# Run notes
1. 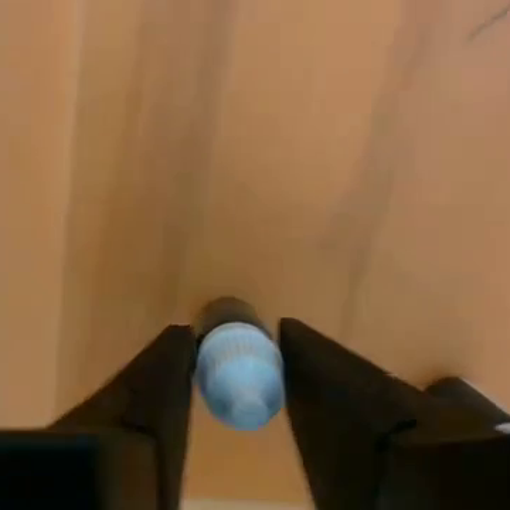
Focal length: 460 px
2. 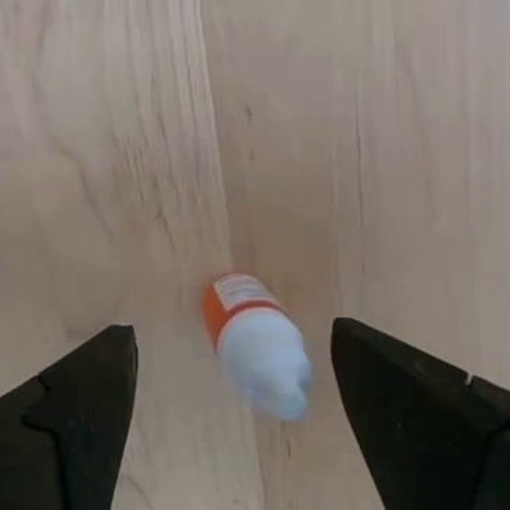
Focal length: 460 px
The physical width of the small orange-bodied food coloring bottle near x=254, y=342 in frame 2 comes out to 16 mm.
